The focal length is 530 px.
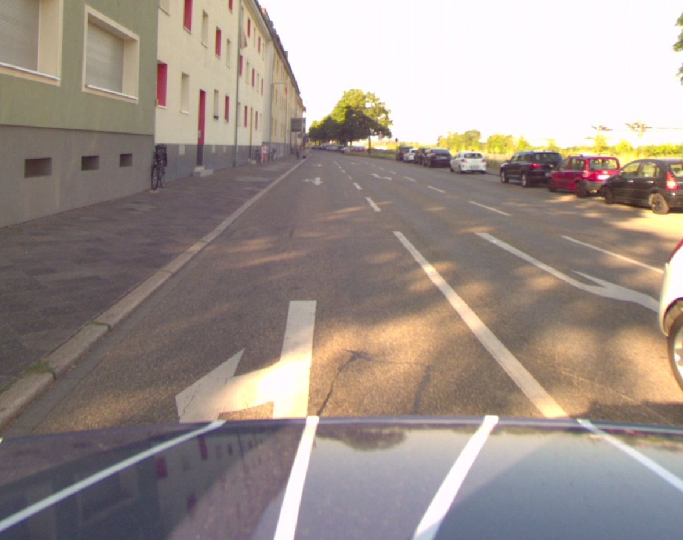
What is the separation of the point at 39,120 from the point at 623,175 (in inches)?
617

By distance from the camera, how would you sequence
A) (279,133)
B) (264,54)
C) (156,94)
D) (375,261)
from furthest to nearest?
(279,133) > (264,54) > (156,94) > (375,261)

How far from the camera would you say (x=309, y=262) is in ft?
24.5

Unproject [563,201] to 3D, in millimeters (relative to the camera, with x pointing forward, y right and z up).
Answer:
(18673, 7610, 2459)

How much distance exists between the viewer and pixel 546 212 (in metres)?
14.4

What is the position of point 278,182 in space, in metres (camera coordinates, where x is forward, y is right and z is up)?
(21.88, -2.71, 3.67)

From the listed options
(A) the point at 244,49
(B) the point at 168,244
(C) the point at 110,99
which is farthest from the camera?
(A) the point at 244,49

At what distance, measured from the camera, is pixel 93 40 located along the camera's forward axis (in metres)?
10.5

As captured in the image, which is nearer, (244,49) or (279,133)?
(244,49)

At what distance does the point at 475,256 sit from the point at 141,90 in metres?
9.55

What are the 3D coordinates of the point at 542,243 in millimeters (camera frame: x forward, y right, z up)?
(9539, 3470, 527)

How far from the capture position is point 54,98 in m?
8.59

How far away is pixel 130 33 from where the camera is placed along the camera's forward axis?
38.1ft

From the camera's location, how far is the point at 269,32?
38371mm

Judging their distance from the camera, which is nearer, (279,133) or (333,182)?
(333,182)

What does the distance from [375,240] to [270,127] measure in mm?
36348

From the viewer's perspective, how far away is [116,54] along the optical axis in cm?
1178

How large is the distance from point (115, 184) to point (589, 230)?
34.5 ft

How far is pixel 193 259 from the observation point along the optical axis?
25.1 feet

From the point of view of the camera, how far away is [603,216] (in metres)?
14.3

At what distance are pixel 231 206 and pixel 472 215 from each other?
19.5 feet

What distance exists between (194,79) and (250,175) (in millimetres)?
6294
